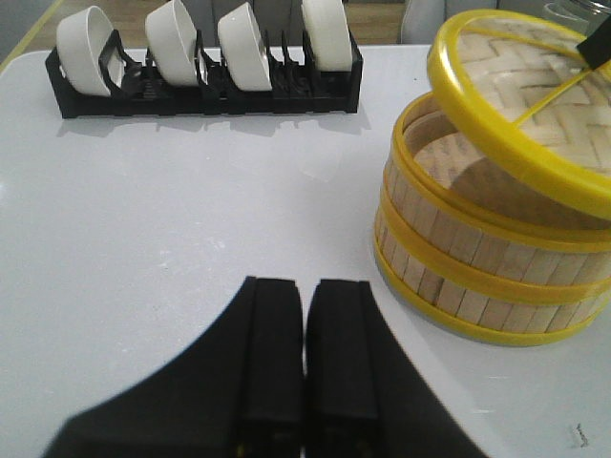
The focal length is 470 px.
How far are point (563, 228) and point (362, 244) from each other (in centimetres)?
20.3

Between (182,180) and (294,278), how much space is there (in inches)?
7.62

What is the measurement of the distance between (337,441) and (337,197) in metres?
0.46

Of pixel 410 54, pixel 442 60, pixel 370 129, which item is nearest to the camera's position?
pixel 442 60

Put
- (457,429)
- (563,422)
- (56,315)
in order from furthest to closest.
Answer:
1. (56,315)
2. (563,422)
3. (457,429)

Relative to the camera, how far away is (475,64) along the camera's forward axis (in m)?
0.33

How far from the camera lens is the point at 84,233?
1.548 ft

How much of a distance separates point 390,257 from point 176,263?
20.2 cm

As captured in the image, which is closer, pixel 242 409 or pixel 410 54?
pixel 242 409

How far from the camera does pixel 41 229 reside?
0.47m

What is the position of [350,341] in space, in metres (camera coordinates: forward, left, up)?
(0.088, -0.008, -0.025)

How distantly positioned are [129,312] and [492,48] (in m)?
0.36

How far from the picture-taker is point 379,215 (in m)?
0.45

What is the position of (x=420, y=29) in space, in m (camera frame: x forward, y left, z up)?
(0.923, -0.224, 0.350)

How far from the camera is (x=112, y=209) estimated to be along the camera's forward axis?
500mm

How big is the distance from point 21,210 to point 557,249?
50.0cm

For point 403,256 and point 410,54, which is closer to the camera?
point 403,256

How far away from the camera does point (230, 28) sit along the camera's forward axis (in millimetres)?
600

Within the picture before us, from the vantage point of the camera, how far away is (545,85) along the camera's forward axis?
13.27 inches

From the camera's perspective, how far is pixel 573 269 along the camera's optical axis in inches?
13.01

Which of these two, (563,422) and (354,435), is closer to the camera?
(354,435)

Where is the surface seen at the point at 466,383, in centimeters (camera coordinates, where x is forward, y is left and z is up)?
(36.8, -12.5, -13.7)

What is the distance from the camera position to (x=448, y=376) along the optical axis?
0.37 meters
